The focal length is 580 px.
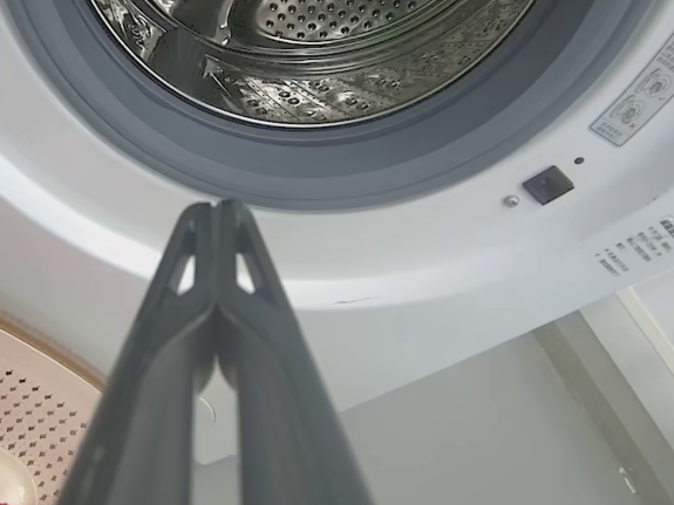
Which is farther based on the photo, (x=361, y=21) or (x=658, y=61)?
(x=361, y=21)

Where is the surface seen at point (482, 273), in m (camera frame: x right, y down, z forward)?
(0.095, 0.013, 0.415)

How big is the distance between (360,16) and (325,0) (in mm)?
49

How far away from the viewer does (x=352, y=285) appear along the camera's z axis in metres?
0.432

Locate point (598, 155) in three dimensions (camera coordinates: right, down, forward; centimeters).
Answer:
(15.1, -5.8, 36.5)

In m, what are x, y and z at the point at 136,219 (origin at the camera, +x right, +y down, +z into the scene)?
(-0.142, -0.022, 0.394)

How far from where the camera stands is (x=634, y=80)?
0.330 m

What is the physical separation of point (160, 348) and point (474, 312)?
379 millimetres

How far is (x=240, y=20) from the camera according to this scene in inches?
26.73

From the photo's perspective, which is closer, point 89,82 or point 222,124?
point 89,82

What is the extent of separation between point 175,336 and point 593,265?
37.2 centimetres

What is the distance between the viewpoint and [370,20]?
697mm

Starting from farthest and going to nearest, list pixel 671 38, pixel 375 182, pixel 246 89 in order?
pixel 246 89 → pixel 375 182 → pixel 671 38

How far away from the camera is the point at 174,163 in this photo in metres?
0.359

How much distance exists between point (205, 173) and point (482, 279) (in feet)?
0.649

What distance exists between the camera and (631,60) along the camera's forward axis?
322mm

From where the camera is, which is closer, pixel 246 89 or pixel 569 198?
pixel 569 198

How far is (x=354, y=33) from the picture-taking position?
707mm

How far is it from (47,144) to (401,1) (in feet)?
1.597

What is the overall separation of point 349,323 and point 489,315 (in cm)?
9.7

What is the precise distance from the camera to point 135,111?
340 millimetres

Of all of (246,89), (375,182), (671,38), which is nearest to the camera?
(671,38)

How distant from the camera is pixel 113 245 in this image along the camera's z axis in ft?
1.305
